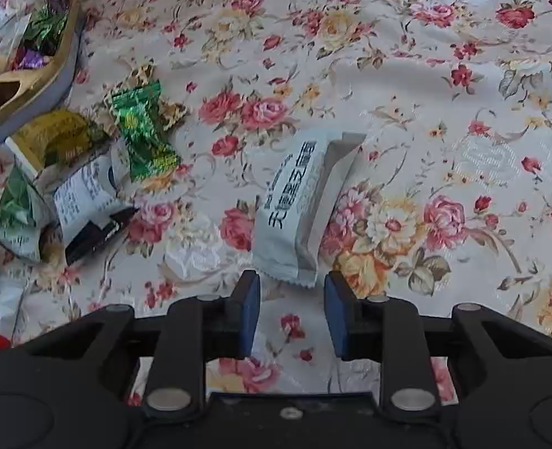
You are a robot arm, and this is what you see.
estimated 3D distance, the point at [312, 382] to the point at [363, 75]	167 mm
estimated 3D distance, the point at [391, 83] to the point at [128, 146]	160 mm
estimated 3D distance, the point at [195, 368] to the point at [98, 382]	17 mm
the point at [128, 146] range from camera	242 mm
camera range to the point at [98, 382]	61 mm
